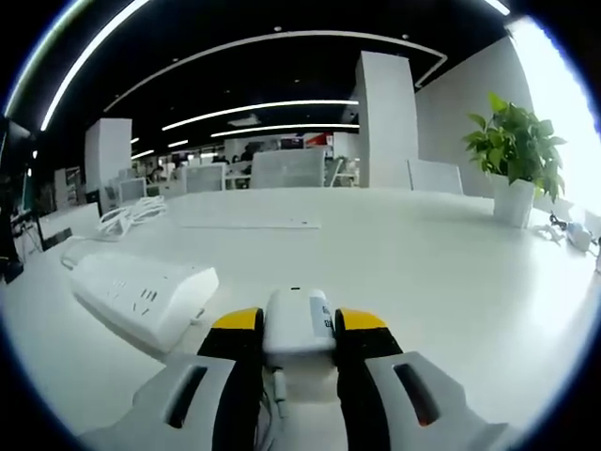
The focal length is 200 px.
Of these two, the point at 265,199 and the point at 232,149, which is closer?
the point at 265,199

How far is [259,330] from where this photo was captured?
0.286 feet

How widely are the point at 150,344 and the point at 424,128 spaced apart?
3.813 metres

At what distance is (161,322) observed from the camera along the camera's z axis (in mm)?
92

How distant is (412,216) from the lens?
0.395 metres

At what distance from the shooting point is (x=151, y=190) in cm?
248.0

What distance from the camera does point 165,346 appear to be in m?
0.088

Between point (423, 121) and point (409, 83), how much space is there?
1.101m

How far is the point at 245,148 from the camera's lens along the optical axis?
4524 mm

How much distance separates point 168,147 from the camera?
4243 mm

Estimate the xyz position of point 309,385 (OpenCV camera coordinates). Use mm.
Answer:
(6, 87, 82)

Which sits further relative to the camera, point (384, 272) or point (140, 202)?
point (140, 202)

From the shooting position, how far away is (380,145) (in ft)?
7.087

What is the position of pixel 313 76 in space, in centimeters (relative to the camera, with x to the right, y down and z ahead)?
(24.7, -259.1, 275.8)

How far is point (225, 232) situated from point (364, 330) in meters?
0.294

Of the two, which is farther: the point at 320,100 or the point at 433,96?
the point at 320,100

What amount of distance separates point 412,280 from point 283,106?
478.4 centimetres

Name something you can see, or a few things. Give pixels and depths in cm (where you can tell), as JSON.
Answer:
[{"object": "white charger", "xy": [299, 321], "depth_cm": 9.1}, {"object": "potted plant", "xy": [515, 164]}, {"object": "desk", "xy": [451, 272], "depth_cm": 16.9}, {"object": "white power strip", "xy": [146, 293], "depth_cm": 10.6}]
